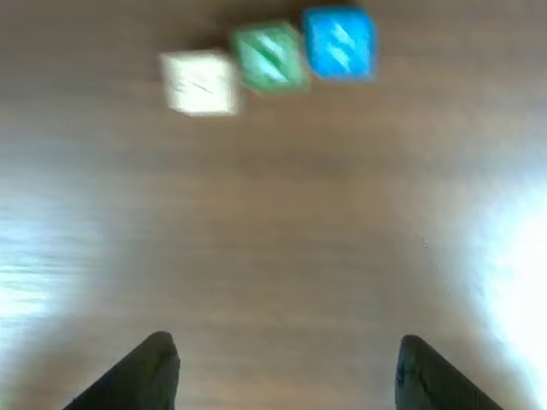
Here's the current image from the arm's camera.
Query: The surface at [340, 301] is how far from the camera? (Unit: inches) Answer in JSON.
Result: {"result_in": 13.8}
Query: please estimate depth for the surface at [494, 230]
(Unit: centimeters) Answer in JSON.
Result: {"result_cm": 31.4}
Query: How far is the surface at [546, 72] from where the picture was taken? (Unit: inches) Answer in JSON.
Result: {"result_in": 10.7}
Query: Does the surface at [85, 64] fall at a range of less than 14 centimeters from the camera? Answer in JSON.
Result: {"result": false}
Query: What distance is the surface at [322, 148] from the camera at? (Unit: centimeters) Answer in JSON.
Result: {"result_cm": 30.7}
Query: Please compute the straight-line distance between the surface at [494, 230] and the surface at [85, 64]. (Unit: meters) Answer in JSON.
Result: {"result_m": 0.284}
